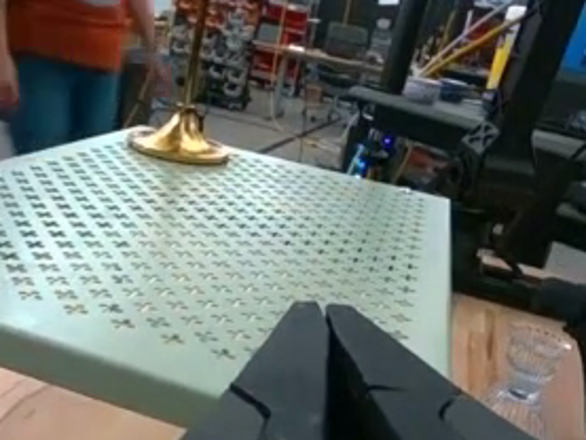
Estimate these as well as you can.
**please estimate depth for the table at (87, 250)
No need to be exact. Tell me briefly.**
The camera is separated from the table at (87, 250) by 0.24m.

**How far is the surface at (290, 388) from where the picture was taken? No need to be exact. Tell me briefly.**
From where the picture was taken, the surface at (290, 388) is about 0.08m away.

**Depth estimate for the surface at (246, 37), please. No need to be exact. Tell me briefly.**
The distance between the lens and the surface at (246, 37) is 4.17m.

